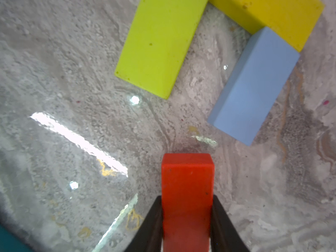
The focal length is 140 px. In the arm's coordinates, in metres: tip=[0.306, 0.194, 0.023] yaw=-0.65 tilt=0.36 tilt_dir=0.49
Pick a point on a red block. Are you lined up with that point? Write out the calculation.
Red block: pixel (187, 174)
Going straight down, the gripper lands at: (186, 204)
Offset right in the image ≈ -0.002 m
Offset up in the image ≈ 0.027 m
Image right, in the arm's axes = (cos(yaw), sin(yaw)) = (cos(-0.65), sin(-0.65)) = (0.796, -0.605)
Image up, in the arm's axes = (-sin(yaw), cos(yaw)) = (0.605, 0.796)
Move = offset right × image right + offset up × image up = -0.002 × (0.796, -0.605) + 0.027 × (0.605, 0.796) = (0.015, 0.023) m
New position = tip + move = (0.306, 0.194) + (0.015, 0.023) = (0.321, 0.217) m
Distance to move = √(0.015² + 0.023²) = 0.027 m
Lined up (within 0.02 m)? 0.027 ≥ 0.02, so no
